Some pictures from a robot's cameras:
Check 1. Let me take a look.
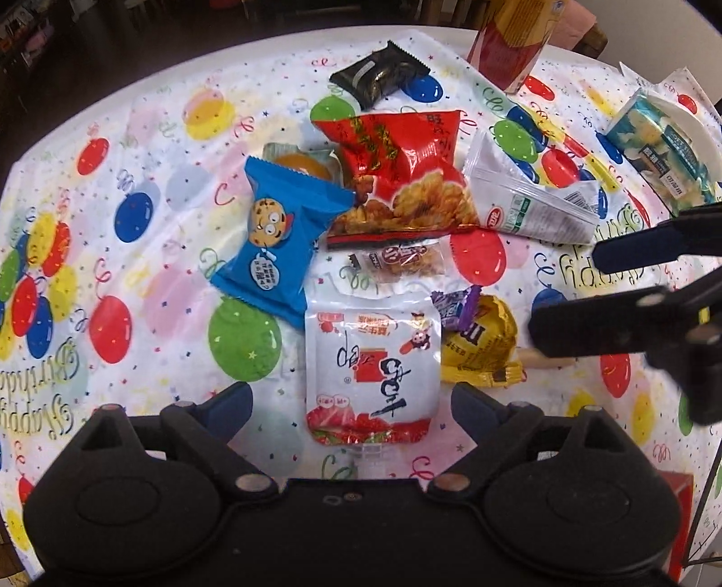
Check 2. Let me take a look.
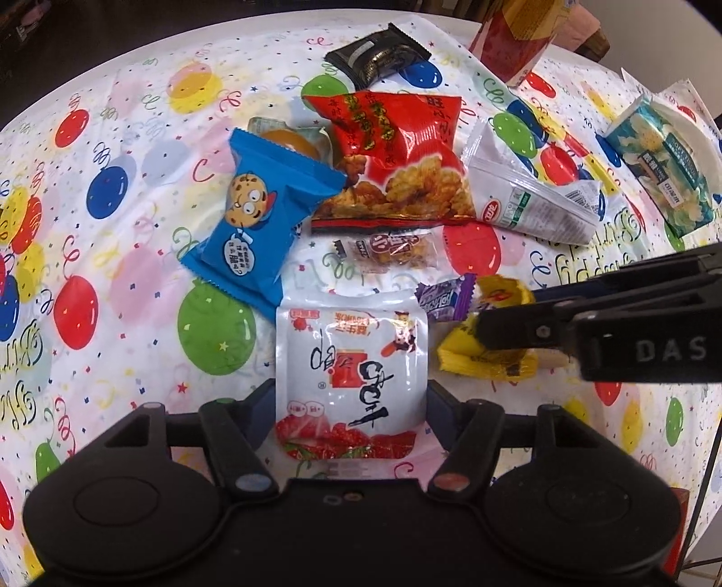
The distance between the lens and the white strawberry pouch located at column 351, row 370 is 5.7 inches.
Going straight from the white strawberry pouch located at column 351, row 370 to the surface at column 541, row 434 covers 3.4 inches.
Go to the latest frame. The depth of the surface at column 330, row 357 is 5.7 inches.
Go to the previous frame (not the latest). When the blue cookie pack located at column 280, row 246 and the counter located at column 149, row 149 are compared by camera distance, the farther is the counter.
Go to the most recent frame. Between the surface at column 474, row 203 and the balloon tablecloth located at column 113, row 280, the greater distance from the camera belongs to the surface at column 474, row 203.
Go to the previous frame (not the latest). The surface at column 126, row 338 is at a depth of 7.4 inches.
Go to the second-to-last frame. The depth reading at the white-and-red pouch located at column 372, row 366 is 6.6 inches.
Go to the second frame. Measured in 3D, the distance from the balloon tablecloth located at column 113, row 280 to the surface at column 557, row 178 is 13.7 inches.
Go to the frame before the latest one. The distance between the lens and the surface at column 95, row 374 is 7.1 inches.
